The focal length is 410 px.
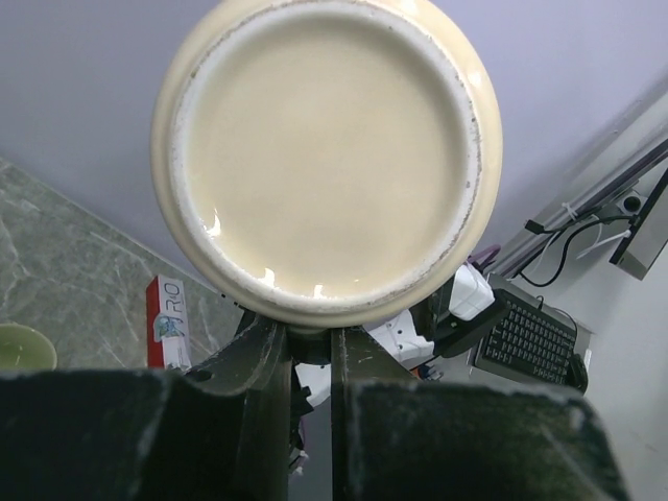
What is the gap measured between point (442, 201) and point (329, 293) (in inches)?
1.34

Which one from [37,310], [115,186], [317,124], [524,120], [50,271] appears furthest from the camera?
[115,186]

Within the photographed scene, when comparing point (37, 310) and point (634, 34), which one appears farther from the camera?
point (634, 34)

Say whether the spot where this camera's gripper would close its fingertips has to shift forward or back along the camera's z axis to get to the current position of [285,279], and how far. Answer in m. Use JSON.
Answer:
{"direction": "back", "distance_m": 0.050}

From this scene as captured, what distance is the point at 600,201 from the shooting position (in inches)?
26.69

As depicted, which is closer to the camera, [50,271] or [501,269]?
[50,271]

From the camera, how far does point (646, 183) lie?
2.175 feet

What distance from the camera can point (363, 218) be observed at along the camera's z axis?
94 mm

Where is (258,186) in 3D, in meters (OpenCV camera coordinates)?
(-0.017, -0.015, 0.093)

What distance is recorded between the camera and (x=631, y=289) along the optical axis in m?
0.916

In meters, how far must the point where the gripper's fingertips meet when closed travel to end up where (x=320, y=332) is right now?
0.045

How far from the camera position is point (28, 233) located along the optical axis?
2.073 feet

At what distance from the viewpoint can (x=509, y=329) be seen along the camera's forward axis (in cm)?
74.8

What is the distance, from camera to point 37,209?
67.2cm

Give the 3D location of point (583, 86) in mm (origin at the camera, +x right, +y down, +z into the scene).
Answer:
(420, -279, 675)

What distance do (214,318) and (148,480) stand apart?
0.768m

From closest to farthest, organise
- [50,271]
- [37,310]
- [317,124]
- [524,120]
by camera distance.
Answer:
[317,124], [37,310], [50,271], [524,120]

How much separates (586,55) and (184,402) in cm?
81.8

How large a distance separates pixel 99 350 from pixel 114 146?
36.4 centimetres

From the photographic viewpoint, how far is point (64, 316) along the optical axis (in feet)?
1.892

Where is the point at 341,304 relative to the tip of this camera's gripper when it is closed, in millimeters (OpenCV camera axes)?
(8, -5, -51)

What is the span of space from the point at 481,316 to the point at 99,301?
569 mm

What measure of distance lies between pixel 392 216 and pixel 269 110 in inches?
1.41

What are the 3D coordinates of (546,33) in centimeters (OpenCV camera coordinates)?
(33.6, -34.5, 63.6)

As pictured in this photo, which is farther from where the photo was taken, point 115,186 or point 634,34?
point 115,186

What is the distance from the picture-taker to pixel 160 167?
0.302ft

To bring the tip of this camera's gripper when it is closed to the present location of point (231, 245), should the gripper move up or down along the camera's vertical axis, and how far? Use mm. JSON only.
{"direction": "up", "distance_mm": 19}
